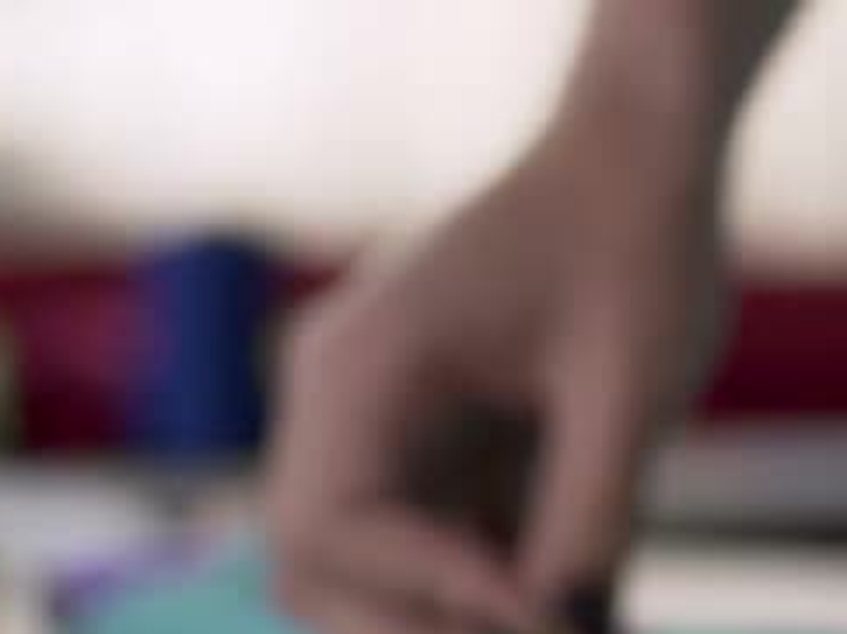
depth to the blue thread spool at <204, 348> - 64.1 in.
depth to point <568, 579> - 28.6 in.
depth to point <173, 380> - 64.3 in.
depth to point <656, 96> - 28.0 in.
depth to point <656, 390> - 28.4 in.
